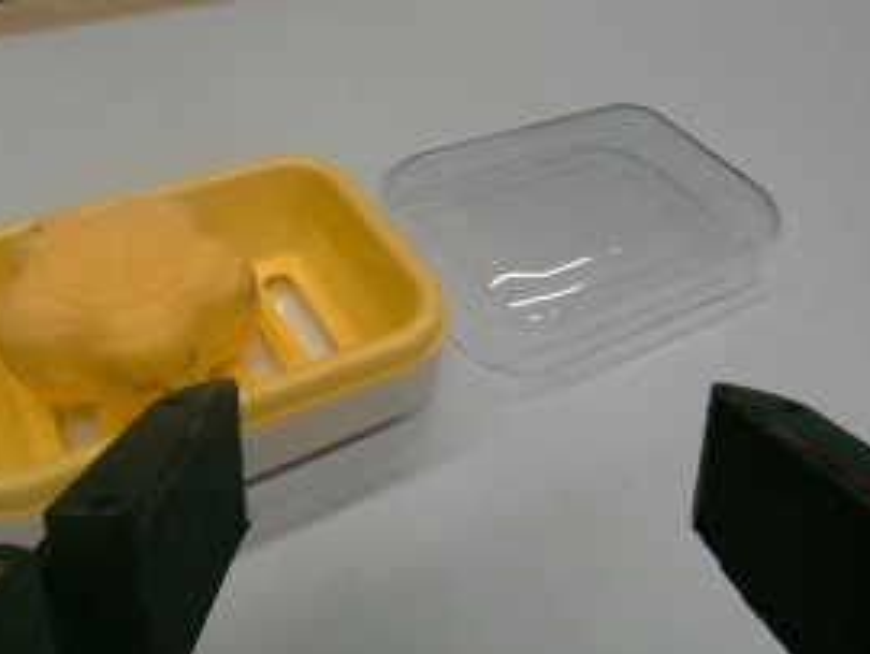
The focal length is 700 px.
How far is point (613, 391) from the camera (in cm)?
21.7
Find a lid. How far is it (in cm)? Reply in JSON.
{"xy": [584, 227], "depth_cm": 26.8}
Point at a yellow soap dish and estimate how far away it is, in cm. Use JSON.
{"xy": [333, 372], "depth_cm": 16.9}
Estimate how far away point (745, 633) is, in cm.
17.1
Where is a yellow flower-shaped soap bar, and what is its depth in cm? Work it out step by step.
Position in the image: (130, 298)
Opposite edges: (2, 360), (229, 246)
Apparent span = √((229 - 2)² + (360 - 246)²) = 254 px
True span ≈ 6.1 cm
Depth = focal length · true span / apparent span = 700 · 6.1 / 254 = 16.8 cm
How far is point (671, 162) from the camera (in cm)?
30.2
